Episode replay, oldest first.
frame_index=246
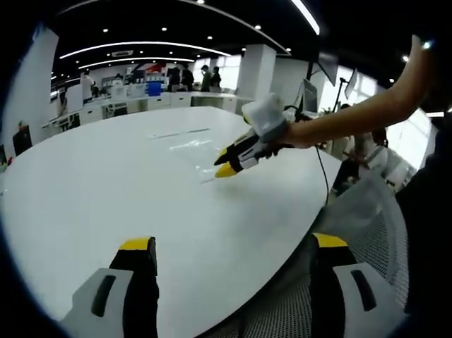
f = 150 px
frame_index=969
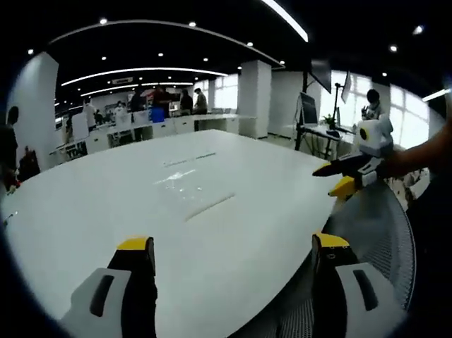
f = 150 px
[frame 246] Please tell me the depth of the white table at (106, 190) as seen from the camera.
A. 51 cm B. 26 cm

B

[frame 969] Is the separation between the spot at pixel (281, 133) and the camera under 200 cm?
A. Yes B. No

B

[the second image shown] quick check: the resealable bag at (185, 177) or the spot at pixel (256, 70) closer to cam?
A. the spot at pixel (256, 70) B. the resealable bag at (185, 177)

B

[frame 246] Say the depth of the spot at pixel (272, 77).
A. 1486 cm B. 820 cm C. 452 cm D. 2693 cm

C

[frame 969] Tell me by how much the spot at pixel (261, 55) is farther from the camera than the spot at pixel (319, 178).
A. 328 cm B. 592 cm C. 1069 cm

A

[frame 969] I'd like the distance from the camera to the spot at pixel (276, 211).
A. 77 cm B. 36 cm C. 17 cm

B

